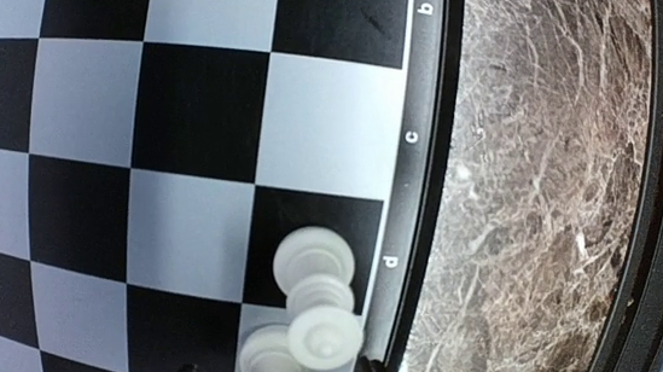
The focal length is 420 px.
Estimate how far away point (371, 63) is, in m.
0.094
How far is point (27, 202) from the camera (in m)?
0.102
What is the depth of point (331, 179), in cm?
9.8
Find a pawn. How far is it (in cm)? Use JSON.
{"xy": [319, 347], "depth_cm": 6.3}
